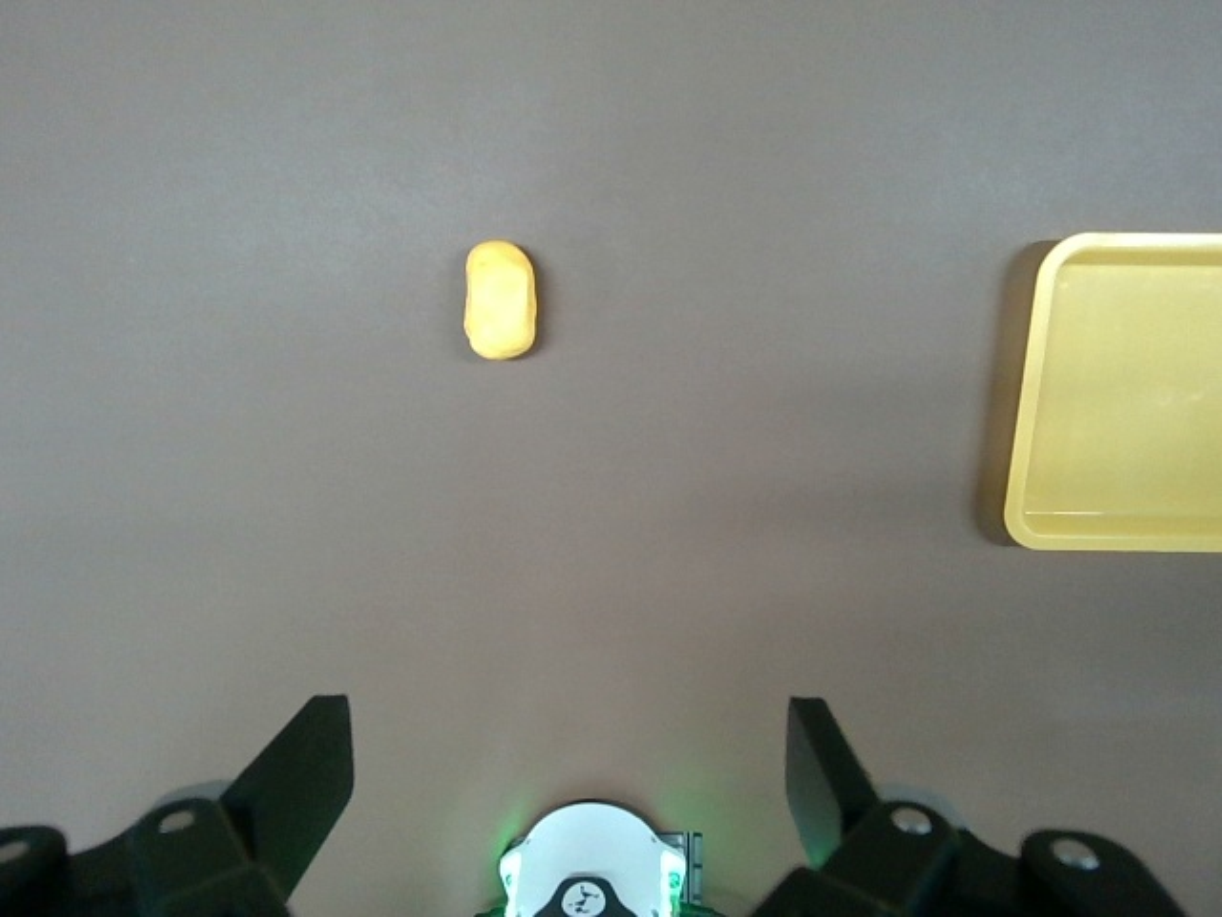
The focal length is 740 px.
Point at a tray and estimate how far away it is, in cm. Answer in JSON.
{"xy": [1127, 398], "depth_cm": 62.2}
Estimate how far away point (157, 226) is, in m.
0.614
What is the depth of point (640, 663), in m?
0.689
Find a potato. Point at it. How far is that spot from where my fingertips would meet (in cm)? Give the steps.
Where the fingertips would meet: pixel (570, 746), depth ≈ 16.4 cm
Potato: pixel (503, 300), depth ≈ 57.6 cm
Ahead = object depth - fingertip depth = 57.6 - 16.4 = 41.2 cm
Right of the fingertips ≈ -7.8 cm
Down from the fingertips ≈ -19.1 cm
Total distance = √(ahead² + right² + down²) = √(41.2² + (-7.8)² + (-19.1)²) = 46.1 cm
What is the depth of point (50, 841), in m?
0.100
